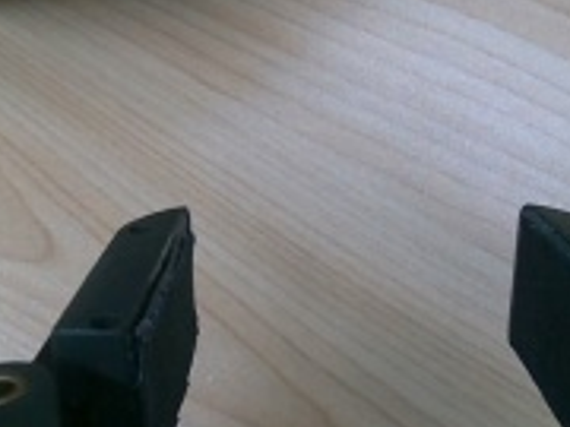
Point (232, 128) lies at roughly 16.9 centimeters from the camera.
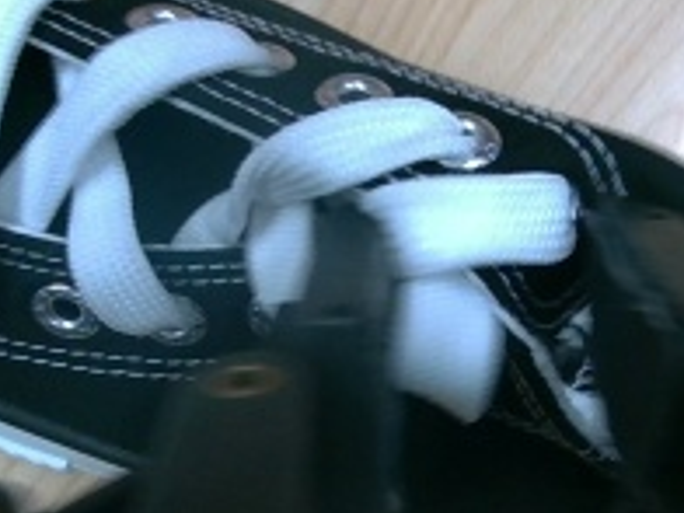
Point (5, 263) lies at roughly 10.8 centimeters from the camera.
